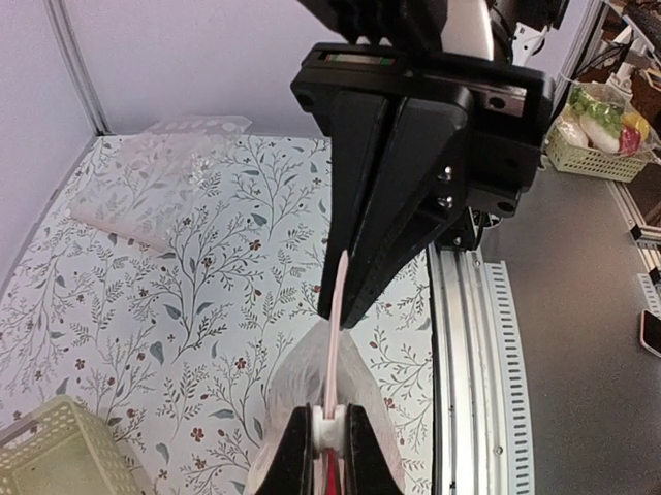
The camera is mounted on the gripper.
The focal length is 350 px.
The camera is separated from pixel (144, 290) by 461 mm.
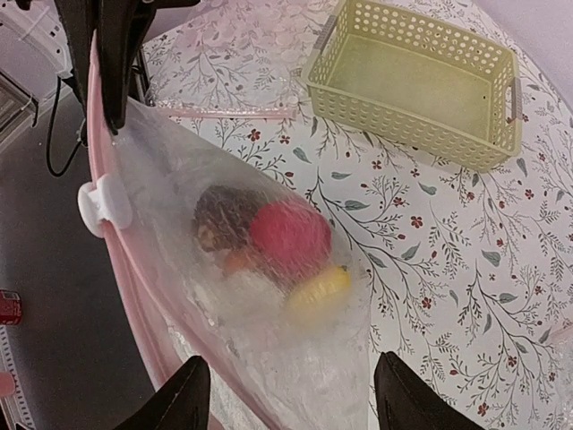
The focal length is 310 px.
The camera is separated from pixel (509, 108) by 335 mm.
